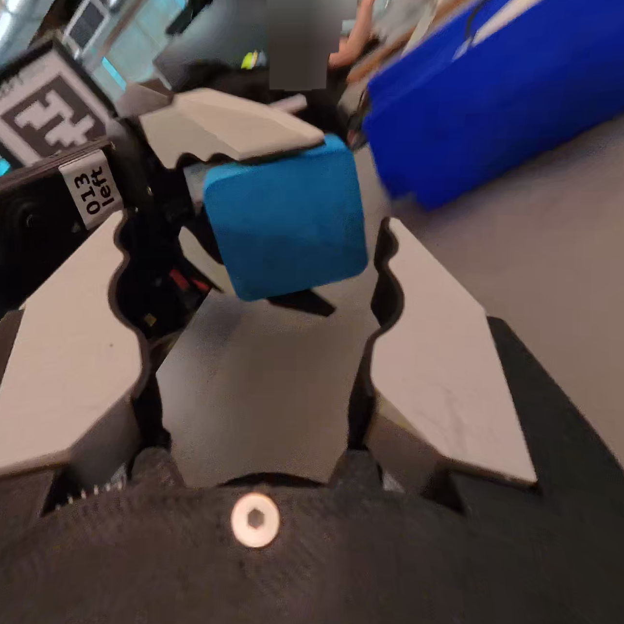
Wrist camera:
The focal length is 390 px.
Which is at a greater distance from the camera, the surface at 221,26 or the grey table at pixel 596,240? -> surface at 221,26
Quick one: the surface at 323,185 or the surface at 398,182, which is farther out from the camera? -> surface at 398,182
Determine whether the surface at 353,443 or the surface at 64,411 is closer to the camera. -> surface at 64,411
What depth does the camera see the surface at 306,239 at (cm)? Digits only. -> 13.2
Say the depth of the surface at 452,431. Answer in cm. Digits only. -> 7.2
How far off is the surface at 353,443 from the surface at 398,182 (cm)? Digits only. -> 21.7
